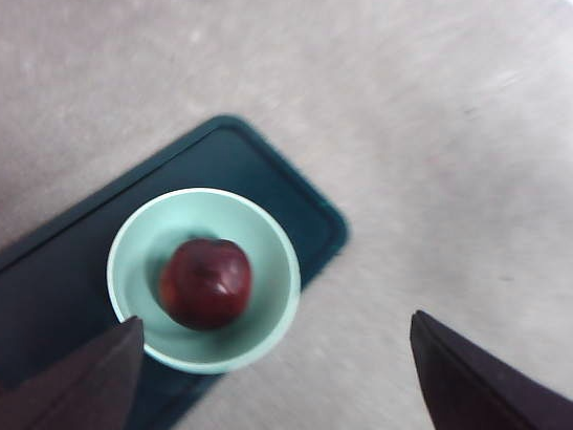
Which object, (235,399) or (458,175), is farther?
(458,175)

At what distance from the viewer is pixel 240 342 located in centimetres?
32.0

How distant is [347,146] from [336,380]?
0.22 m

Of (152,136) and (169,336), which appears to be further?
(152,136)

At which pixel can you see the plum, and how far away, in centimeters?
(205, 284), 30.3 centimeters

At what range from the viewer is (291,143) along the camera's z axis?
1.459 ft

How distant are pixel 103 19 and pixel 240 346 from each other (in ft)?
1.09

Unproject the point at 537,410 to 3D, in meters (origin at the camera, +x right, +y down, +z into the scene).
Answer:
(0.041, 0.032, 0.078)

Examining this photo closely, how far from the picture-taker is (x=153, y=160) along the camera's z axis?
1.284ft

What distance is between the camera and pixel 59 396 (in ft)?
0.28

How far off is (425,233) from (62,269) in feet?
1.01

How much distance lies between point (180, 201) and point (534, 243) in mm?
355

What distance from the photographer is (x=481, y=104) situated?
0.55 m

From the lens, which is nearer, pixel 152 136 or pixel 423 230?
pixel 152 136

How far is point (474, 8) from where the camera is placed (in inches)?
24.83

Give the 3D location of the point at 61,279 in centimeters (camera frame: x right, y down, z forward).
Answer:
(-15.6, 4.5, 32.9)

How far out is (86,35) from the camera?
43.0 cm

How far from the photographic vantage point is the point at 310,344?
36.6 centimetres
